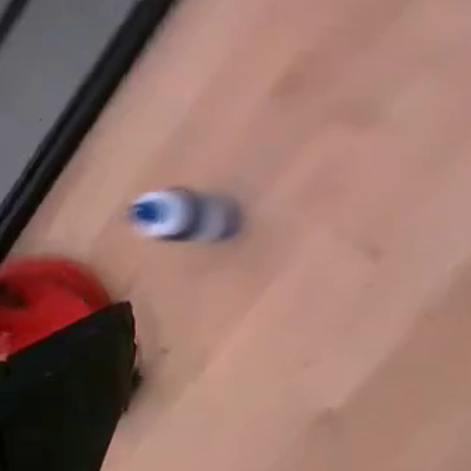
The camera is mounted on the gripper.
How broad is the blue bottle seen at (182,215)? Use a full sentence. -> Side to side, the width of the blue bottle seen at (182,215) is about 0.034 m.
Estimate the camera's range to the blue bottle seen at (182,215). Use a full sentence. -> The camera sees the blue bottle seen at (182,215) at a depth of 0.311 m.
